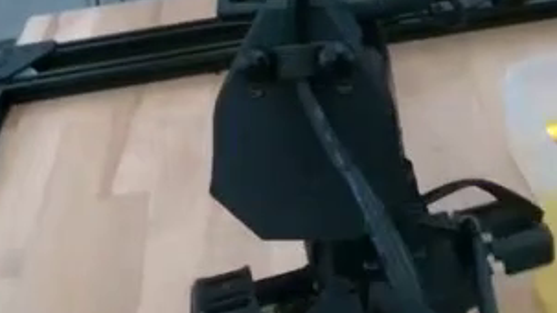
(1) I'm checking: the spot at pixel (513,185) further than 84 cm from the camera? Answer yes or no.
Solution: no
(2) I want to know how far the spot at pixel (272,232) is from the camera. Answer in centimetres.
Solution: 20.1 cm
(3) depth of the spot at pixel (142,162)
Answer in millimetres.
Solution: 517 mm
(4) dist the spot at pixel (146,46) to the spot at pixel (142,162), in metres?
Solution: 0.165 m
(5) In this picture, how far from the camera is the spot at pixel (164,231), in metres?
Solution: 0.456 m
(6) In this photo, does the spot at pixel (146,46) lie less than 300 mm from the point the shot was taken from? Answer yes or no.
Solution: no
